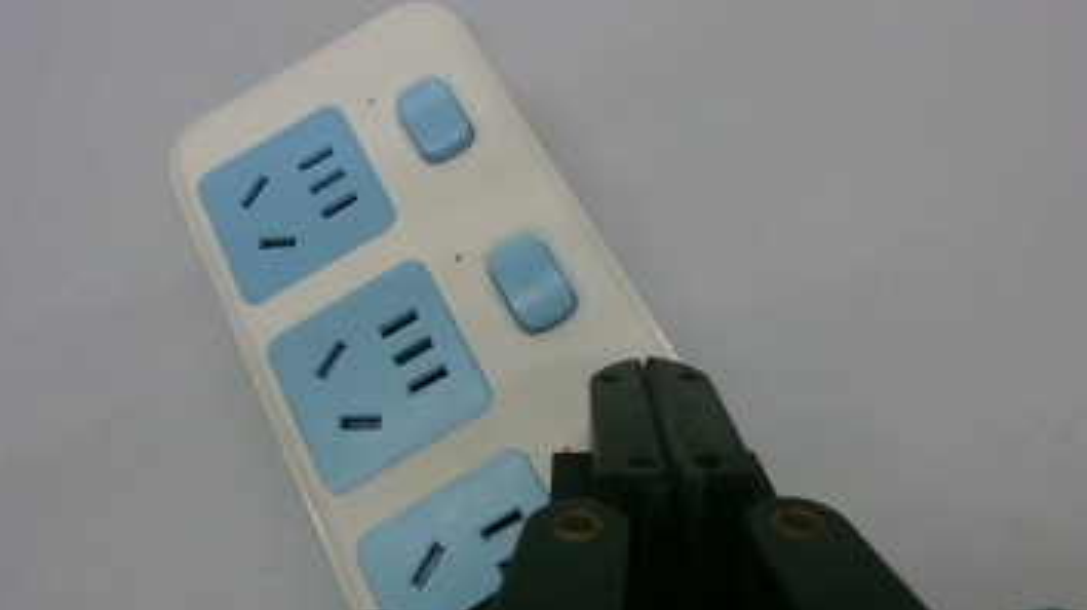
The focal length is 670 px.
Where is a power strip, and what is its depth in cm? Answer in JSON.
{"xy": [429, 300], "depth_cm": 12.5}
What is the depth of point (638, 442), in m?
0.08
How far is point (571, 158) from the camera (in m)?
0.17
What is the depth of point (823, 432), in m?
0.14
